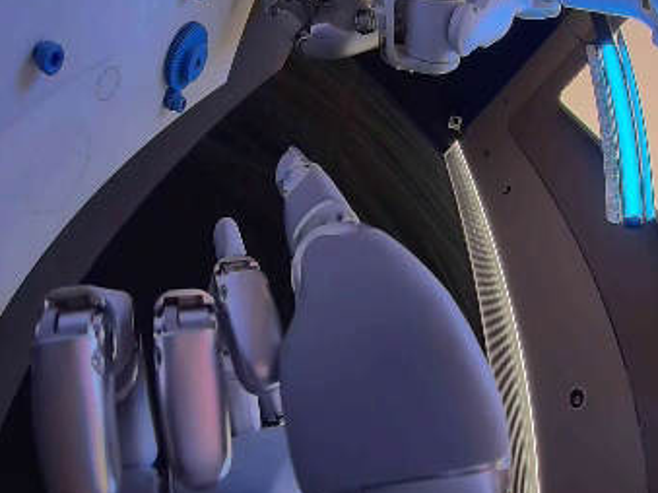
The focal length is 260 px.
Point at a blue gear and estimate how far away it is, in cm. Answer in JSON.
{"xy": [187, 53], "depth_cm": 20.5}
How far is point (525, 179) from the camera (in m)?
1.448
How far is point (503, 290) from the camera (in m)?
1.303
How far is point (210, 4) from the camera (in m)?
0.207
